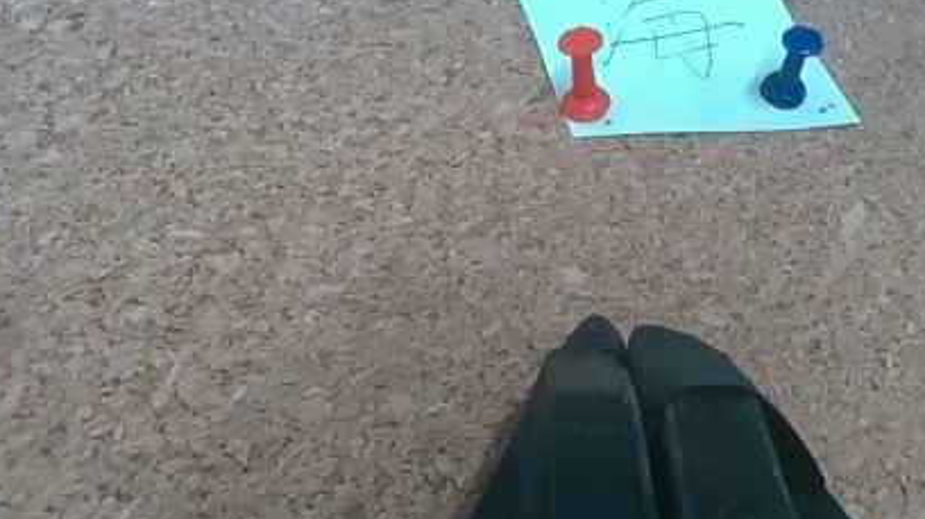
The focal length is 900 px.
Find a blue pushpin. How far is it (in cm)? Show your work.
Location: (785, 89)
Opposite edges: (776, 107), (805, 28)
Span in the image = sqrt((805 - 776)^2 + (107 - 28)^2) = 84 px
True span: about 1.3 cm
Depth = focal length * true span / span in the image = 900 * 1.3 / 84 = 13.9 cm
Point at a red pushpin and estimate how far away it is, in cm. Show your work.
Location: (583, 105)
Opposite edges: (583, 28), (586, 120)
Span in the image = sqrt((586 - 583)^2 + (120 - 28)^2) = 92 px
True span: about 1.4 cm
Depth = focal length * true span / span in the image = 900 * 1.4 / 92 = 13.7 cm
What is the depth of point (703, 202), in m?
0.13
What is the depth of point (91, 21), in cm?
13.5
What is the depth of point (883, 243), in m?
0.13
